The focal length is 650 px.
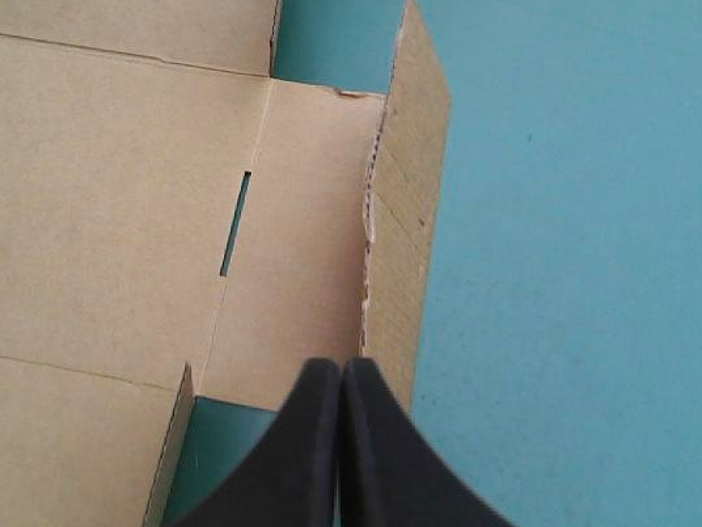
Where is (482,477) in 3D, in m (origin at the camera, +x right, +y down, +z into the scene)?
(0.062, 0.101, 0.315)

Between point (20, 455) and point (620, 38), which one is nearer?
point (20, 455)

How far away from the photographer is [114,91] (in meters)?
0.371

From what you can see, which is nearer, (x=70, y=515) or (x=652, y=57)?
(x=70, y=515)

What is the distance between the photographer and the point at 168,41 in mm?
381

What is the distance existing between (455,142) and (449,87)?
36mm

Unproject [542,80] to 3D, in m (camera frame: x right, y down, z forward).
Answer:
(0.112, -0.107, 0.379)

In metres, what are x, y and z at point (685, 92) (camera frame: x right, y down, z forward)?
(0.193, -0.099, 0.378)

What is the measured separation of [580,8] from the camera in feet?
1.290

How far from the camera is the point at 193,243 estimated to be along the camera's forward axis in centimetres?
34.6

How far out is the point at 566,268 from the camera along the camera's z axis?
34.7 cm

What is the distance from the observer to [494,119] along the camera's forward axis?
1.215ft

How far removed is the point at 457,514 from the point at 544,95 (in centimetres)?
34.2

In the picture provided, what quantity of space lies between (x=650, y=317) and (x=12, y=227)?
339mm

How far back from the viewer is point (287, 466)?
0.083 meters

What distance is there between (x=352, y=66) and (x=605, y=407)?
0.230 m

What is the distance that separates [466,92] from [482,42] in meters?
0.036

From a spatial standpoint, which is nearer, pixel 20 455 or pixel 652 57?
pixel 20 455

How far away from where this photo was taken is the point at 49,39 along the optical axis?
379 millimetres

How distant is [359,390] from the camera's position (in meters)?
0.105

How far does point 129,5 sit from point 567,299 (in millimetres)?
307
